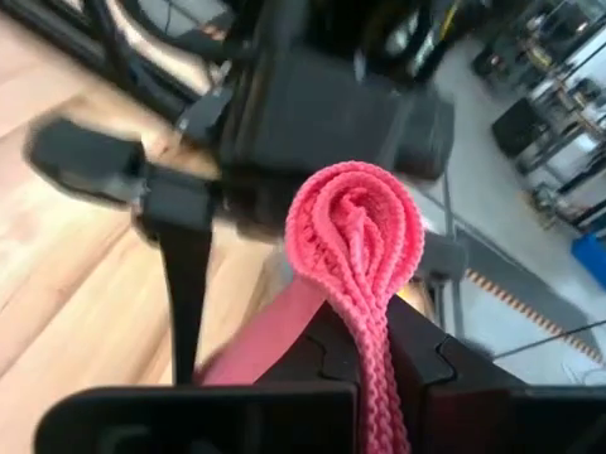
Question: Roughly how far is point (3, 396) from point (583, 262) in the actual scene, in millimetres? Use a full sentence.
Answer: The real-world distance between point (3, 396) and point (583, 262) is approximately 4612 millimetres.

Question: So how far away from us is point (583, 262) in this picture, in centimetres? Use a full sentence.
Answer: The camera sees point (583, 262) at a depth of 381.5 centimetres.

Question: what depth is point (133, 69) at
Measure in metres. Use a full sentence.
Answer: In this image, the depth of point (133, 69) is roughly 0.499 metres.

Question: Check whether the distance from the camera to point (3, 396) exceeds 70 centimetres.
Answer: no

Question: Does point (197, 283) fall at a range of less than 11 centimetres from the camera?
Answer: no

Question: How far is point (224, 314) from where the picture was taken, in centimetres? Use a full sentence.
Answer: Point (224, 314) is at a depth of 40.5 centimetres.

